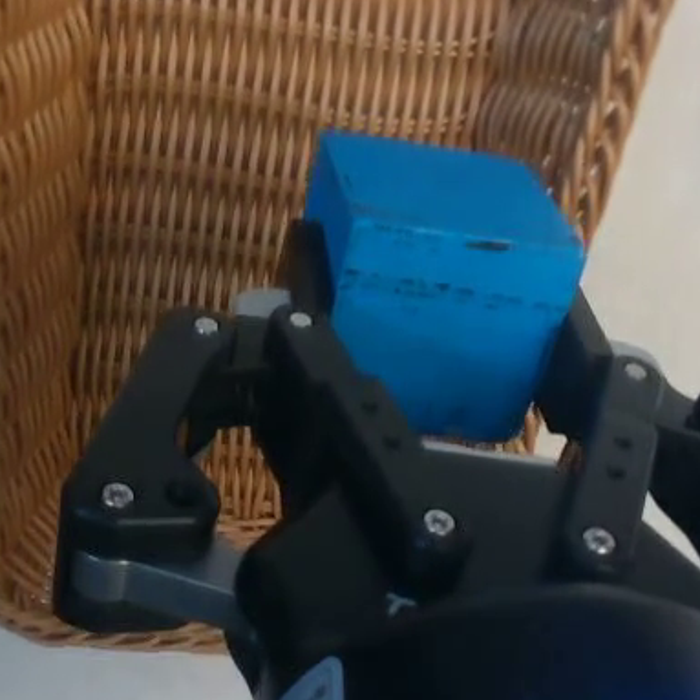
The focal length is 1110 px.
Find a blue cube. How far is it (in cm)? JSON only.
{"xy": [456, 256], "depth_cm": 19.8}
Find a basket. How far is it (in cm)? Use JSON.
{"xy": [137, 127], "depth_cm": 36.8}
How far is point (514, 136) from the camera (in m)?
0.35
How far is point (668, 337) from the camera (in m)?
0.42
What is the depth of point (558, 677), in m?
0.11
